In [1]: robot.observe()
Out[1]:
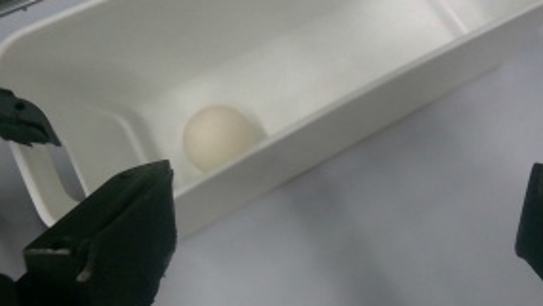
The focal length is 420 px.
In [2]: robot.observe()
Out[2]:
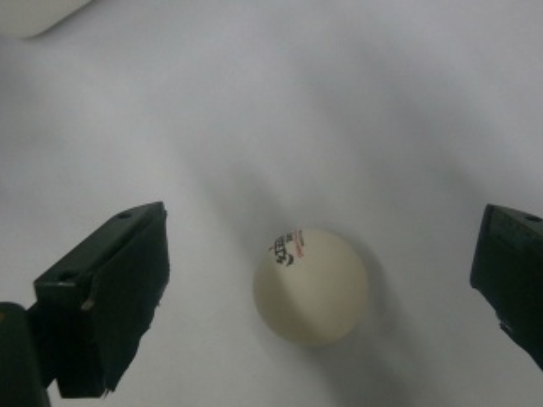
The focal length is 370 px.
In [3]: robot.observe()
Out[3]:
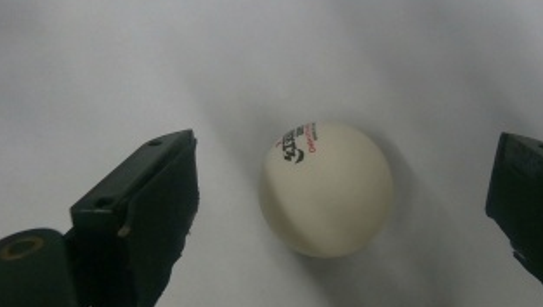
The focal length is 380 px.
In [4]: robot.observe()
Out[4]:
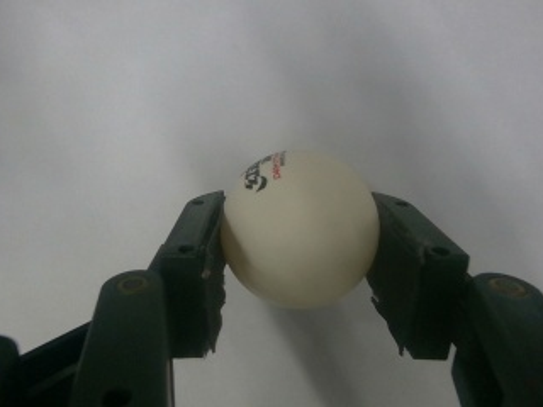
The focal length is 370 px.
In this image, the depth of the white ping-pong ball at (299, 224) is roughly 0.064 m.
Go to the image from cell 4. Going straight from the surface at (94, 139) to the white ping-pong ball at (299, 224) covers 0.110 m.
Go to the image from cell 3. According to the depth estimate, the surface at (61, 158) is 0.147 m from the camera.
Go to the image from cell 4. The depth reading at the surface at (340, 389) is 0.142 m.
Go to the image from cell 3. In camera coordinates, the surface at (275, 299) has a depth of 0.137 m.
